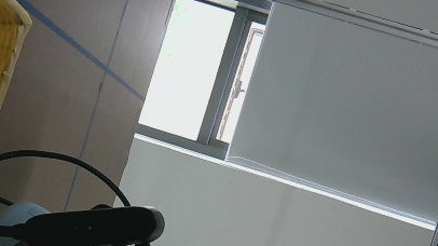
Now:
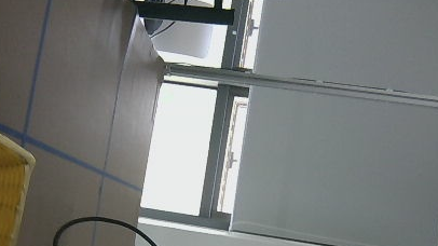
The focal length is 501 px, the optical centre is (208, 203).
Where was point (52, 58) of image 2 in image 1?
out of view
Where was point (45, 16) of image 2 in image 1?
out of view
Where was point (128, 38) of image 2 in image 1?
out of view
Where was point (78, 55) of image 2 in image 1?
out of view
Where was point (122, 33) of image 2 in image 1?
out of view
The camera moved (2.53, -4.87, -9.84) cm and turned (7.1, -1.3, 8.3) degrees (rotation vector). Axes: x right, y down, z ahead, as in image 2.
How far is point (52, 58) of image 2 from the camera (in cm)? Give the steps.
In image 1: out of view, so can't triangulate
Estimated depth ≈ 80.0 cm
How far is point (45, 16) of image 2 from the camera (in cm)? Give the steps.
In image 1: out of view, so can't triangulate
Estimated depth ≈ 76.5 cm
